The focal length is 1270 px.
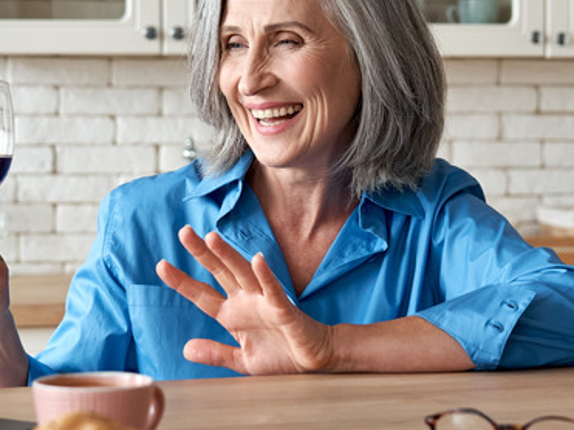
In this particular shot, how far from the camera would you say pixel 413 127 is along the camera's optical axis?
202 centimetres

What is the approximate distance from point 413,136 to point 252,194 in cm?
28

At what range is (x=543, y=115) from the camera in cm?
374

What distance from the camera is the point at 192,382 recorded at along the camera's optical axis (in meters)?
1.49

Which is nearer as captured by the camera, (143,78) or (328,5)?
(328,5)

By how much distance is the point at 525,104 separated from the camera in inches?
146

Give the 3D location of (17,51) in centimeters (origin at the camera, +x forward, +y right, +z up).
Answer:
(314, -67, 41)

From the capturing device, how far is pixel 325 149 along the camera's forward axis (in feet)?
6.43

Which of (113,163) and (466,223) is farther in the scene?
(113,163)

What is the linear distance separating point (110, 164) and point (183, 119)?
0.78 feet

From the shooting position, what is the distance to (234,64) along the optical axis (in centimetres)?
195

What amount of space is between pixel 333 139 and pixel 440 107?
0.67 ft

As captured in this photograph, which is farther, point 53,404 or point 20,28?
point 20,28

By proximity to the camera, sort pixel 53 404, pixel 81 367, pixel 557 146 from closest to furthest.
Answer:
1. pixel 53 404
2. pixel 81 367
3. pixel 557 146

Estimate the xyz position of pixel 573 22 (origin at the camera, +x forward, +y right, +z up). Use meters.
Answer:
(3.40, 0.77, 0.52)

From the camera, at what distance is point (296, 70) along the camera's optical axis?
1.91 m

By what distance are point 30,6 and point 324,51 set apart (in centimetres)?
145

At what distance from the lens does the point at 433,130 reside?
80.4 inches

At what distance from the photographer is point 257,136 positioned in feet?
6.29

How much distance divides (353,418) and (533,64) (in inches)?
103

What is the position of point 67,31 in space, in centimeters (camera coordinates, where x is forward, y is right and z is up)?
(317, -55, 46)

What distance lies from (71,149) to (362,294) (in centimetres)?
176

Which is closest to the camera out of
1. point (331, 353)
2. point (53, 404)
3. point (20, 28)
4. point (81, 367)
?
point (53, 404)
